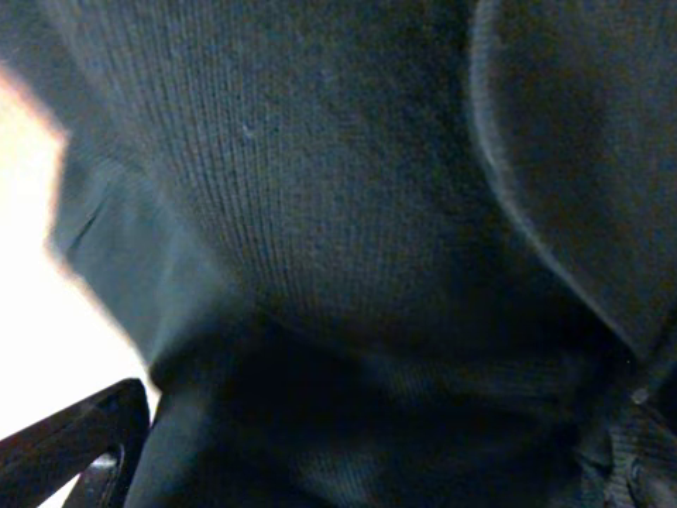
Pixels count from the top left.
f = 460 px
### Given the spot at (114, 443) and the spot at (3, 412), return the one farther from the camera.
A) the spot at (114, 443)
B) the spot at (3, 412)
B

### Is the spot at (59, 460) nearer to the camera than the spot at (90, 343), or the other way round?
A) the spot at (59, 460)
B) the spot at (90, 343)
A

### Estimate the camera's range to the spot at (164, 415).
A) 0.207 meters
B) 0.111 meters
B

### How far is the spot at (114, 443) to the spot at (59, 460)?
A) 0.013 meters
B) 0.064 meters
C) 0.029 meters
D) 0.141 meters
A

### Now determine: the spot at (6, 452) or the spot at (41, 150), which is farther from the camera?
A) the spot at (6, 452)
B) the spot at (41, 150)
B

